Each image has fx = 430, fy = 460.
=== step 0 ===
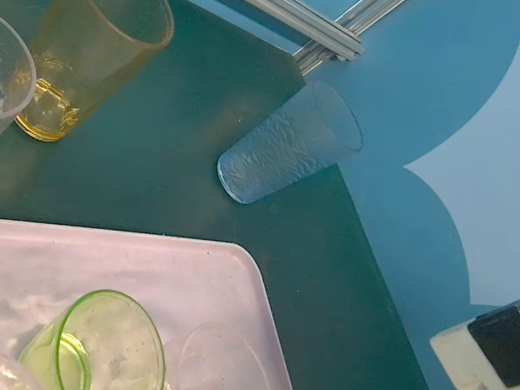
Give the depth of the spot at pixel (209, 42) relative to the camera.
Around 60.4 centimetres.

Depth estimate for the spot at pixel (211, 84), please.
Around 56.4 centimetres.

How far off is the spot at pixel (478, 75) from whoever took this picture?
Around 70.2 centimetres.

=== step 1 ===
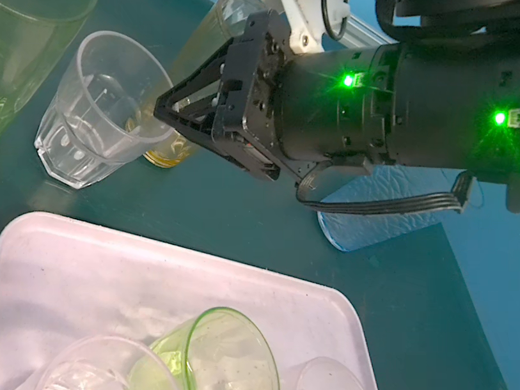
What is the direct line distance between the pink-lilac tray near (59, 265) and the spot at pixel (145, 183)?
Around 11.1 centimetres.

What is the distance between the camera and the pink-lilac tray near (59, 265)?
Around 27.5 centimetres.

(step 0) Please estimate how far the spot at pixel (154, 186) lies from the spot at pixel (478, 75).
Around 50.9 centimetres.

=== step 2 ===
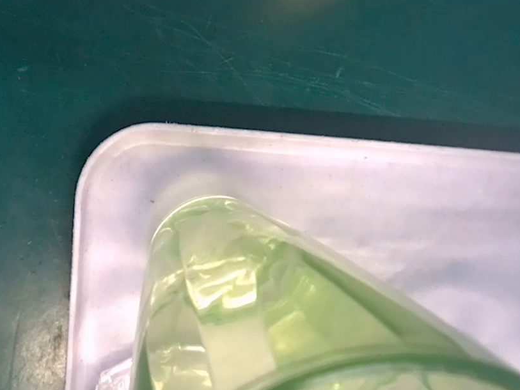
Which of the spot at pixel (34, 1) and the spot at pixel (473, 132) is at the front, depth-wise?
The spot at pixel (34, 1).

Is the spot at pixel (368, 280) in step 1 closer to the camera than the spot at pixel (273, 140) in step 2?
No.

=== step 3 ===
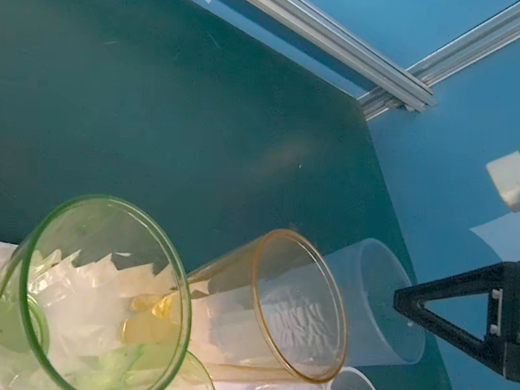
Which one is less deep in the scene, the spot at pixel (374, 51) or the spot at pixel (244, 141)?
The spot at pixel (244, 141).

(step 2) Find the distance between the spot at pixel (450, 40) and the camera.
Around 24.4 centimetres.

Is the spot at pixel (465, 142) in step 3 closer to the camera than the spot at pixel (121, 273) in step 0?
No.

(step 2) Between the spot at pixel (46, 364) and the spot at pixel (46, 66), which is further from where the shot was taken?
The spot at pixel (46, 364).

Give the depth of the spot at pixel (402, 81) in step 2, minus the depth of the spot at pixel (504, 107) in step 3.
-51.1 centimetres.

